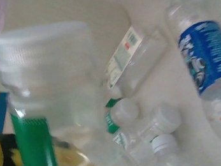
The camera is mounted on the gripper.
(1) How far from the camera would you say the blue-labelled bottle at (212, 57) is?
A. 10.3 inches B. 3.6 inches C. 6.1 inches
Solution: A
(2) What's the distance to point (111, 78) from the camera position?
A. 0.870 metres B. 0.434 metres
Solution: B
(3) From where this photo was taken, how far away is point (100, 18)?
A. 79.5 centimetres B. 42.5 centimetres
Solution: B
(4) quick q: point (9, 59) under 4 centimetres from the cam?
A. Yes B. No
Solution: B
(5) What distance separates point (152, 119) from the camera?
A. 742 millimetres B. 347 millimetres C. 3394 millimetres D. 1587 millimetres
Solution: B
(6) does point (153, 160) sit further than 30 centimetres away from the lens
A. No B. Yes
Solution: B
